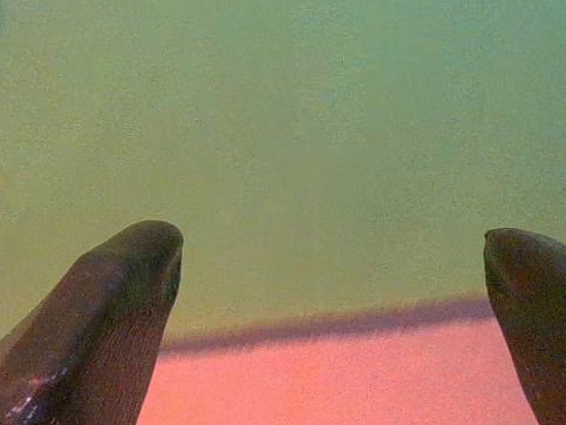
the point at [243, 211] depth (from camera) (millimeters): 229
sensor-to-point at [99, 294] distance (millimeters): 68
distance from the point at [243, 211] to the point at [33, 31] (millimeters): 112
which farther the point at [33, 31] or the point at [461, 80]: point at [461, 80]
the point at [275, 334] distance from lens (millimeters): 286
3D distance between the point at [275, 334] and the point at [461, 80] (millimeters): 174
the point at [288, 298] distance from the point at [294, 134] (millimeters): 101
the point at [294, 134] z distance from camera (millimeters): 209
